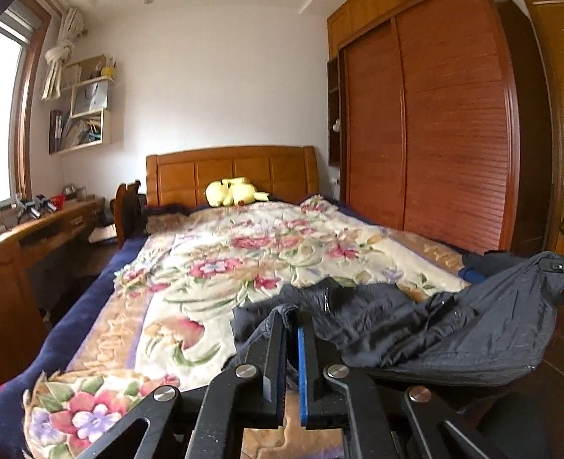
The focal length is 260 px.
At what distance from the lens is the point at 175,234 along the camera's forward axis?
1.360m

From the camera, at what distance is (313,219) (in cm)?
155.9

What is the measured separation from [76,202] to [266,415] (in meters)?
2.073

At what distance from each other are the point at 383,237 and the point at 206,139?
5.089 feet

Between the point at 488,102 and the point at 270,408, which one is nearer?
the point at 270,408

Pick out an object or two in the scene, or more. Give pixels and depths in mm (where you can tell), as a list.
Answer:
- wooden desk [34, 232]
- large black jacket [407, 322]
- wooden wardrobe [428, 129]: 1100 mm
- floral blanket [222, 266]: 914 mm
- yellow plush toy [233, 191]: 1809 mm

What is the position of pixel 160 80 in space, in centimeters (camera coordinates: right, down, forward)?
(-96.4, -120.7, 170.5)

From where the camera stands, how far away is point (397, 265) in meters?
0.864

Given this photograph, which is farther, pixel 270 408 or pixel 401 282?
pixel 401 282

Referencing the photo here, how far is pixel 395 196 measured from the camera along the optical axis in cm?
141.3

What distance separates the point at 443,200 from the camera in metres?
1.070

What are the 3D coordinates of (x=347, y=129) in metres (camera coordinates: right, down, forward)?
(0.474, -0.748, 1.831)

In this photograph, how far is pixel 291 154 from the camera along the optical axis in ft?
6.946

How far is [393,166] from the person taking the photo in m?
1.398

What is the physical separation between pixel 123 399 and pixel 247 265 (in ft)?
2.088

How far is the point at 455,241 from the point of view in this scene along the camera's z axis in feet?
3.311

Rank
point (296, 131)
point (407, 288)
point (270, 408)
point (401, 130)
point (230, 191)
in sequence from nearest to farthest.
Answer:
point (270, 408) < point (407, 288) < point (401, 130) < point (230, 191) < point (296, 131)

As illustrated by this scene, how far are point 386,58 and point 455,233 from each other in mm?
1104
